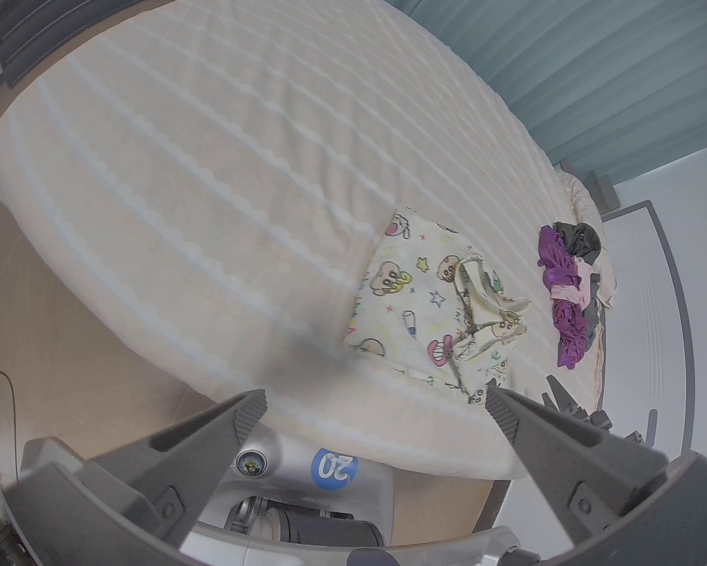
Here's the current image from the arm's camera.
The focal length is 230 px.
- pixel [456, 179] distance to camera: 428 millimeters
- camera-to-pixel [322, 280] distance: 268 millimeters
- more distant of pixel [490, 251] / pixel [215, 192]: pixel [490, 251]
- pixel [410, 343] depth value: 258 millimeters
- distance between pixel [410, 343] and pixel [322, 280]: 124 millimeters
